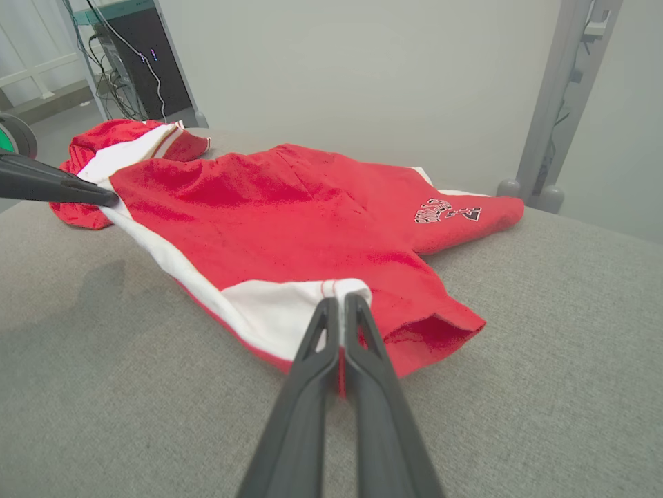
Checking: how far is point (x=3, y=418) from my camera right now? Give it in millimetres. About 248 mm.
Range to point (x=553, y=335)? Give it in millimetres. I'd say 234 mm.
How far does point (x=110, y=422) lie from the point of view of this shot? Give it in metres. Roughly 0.230 m.
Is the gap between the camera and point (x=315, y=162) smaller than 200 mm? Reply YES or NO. NO
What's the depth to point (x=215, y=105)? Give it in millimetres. It's roughly 1019 mm from the lens.
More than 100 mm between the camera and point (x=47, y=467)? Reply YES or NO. YES
